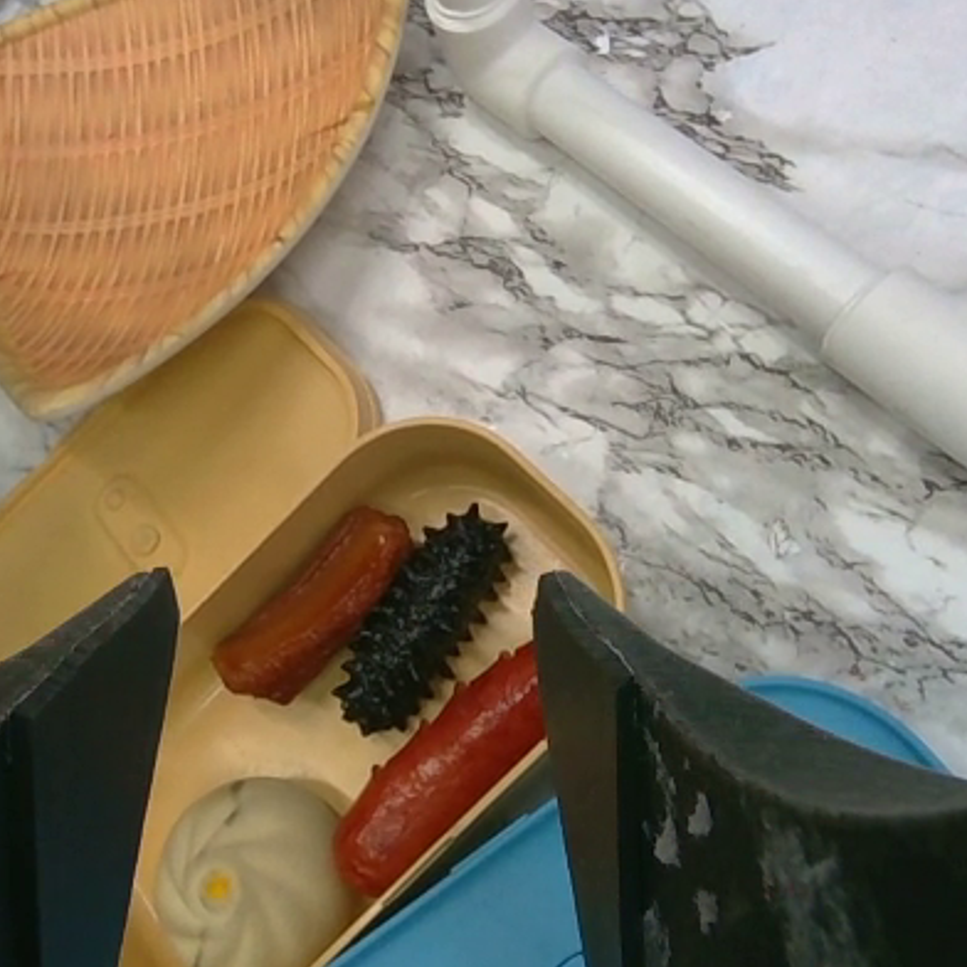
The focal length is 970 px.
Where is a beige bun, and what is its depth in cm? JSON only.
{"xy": [250, 874], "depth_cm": 26.2}
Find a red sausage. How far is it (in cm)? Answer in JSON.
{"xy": [442, 770], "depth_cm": 25.9}
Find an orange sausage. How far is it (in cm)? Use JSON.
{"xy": [307, 603], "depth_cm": 29.2}
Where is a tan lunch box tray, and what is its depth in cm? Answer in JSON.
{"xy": [576, 524], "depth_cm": 26.3}
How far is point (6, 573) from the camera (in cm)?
35.7
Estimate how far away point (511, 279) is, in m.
0.335
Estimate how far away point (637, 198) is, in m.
0.310
